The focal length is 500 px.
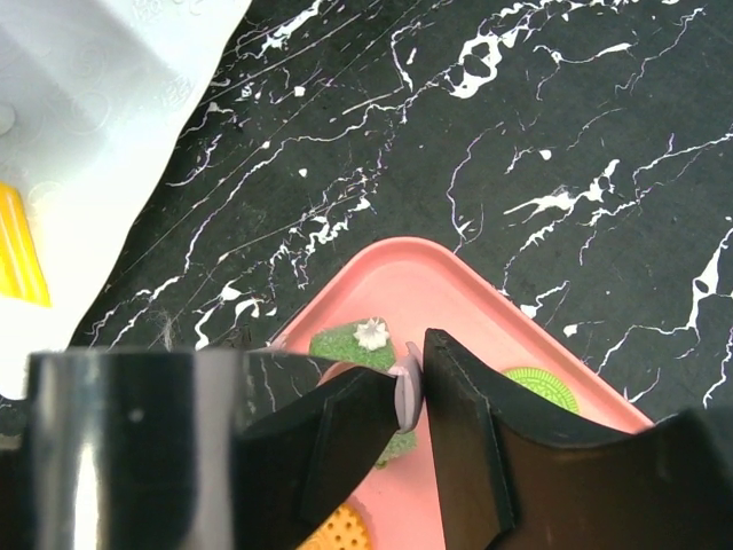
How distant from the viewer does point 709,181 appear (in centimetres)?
24.7

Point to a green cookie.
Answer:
[542,389]

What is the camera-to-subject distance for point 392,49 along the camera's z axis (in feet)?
0.907

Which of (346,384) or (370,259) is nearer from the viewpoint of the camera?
(346,384)

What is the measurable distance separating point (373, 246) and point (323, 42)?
0.129 metres

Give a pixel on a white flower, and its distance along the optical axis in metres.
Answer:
[360,342], 0.195 metres

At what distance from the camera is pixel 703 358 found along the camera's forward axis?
8.98 inches

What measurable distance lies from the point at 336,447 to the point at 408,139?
0.668ft

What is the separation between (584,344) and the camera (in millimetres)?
233

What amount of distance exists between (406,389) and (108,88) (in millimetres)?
259

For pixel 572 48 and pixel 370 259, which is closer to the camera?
pixel 370 259

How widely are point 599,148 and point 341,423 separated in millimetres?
225

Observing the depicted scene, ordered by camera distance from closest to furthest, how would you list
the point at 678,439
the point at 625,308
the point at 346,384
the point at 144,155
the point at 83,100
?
the point at 678,439 < the point at 346,384 < the point at 625,308 < the point at 144,155 < the point at 83,100

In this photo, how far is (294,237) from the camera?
0.839 ft

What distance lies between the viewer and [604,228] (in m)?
0.245

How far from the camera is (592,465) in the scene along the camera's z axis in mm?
46

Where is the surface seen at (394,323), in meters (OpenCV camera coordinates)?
(0.013, 0.023, 0.238)

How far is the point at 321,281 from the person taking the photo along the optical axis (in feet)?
0.818

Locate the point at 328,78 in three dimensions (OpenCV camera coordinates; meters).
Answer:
(-0.021, -0.109, 0.275)
